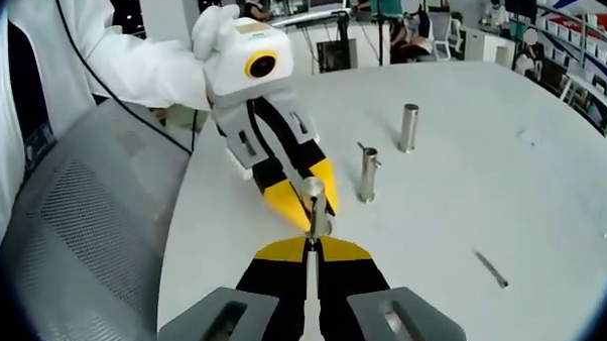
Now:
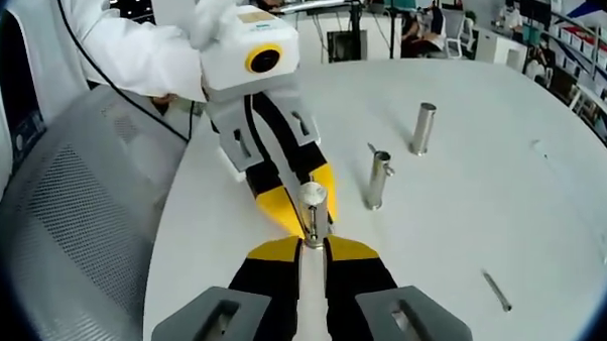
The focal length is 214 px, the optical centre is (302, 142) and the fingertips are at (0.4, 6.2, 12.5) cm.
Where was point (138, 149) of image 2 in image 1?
[145, 162]
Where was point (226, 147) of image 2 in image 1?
[232, 148]
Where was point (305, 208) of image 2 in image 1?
[308, 199]
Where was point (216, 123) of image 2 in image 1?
[222, 127]
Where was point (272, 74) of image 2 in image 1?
[270, 78]
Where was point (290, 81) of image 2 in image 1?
[287, 84]
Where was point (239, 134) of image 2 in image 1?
[244, 135]
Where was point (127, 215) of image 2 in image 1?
[137, 223]
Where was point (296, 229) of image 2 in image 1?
[303, 219]
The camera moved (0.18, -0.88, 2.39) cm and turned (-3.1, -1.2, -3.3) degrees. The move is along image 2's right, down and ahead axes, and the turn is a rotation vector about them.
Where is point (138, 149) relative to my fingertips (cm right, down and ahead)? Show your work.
Same point in image 1: (145, 162)
Lens distortion: too large to triangulate
Depth ≈ 23.2 cm
Right of the camera ≈ -22.6 cm
Down from the camera ≈ 1.0 cm
Offset = (right, down, depth) - fingertips = (-22.6, 1.0, 23.2) - (0.4, 6.2, 12.5) = (-23.0, -5.2, 10.7) cm
Between the fingers? no
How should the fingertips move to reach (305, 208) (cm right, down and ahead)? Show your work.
Same point in image 1: (308, 199)
Lens distortion: small
Corrected for the turn = (308, 199) rotated by (3.1, 1.2, 3.3) degrees = (309, 187)
Disparity in y = 187 - 208 = -21 px
Pixels from centre = 187 - 142 = 45 px
Depth = (focal length · move down - pixels from centre · move ahead) / disparity = (214 · (-0.88) - 45 · 2.39) / (-21) = (-188.32 - 107.55) / (-21) = -295.87 / (-21) = 14.1 cm
Right of the camera ≈ 0.2 cm
Down from the camera ≈ 4.5 cm
Offset = (right, down, depth) - fingertips = (0.2, 4.5, 14.1) - (0.4, 6.2, 12.5) = (-0.2, -1.7, 1.6) cm
Between the fingers? no
